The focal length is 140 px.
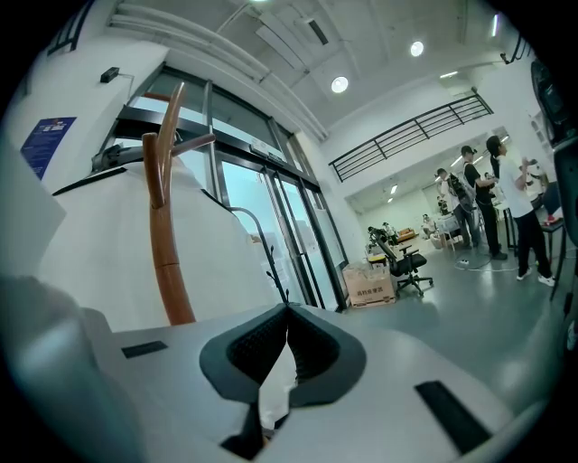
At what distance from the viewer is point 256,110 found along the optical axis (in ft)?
8.299

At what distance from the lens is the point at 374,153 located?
3.444 meters

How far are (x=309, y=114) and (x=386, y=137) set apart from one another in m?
2.461

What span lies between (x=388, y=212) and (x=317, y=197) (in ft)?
10.394

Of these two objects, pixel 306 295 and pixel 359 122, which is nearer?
pixel 306 295

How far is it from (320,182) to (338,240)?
1.532m

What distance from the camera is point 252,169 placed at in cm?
161.3

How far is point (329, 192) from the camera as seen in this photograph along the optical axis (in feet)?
10.605

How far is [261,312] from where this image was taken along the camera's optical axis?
0.091m

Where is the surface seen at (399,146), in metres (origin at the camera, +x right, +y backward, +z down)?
(3.261, -2.958, -2.588)

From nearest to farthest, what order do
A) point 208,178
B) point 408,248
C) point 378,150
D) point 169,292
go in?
point 169,292, point 208,178, point 408,248, point 378,150

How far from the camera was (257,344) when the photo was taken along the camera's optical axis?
6.9 centimetres

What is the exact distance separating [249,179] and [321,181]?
2315mm

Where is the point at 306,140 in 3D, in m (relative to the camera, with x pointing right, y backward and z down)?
(0.504, -3.506, -2.707)

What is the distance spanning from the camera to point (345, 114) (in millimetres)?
3520

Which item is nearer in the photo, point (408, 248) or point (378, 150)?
point (408, 248)

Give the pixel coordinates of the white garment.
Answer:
[108, 244]

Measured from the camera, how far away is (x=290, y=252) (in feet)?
5.222
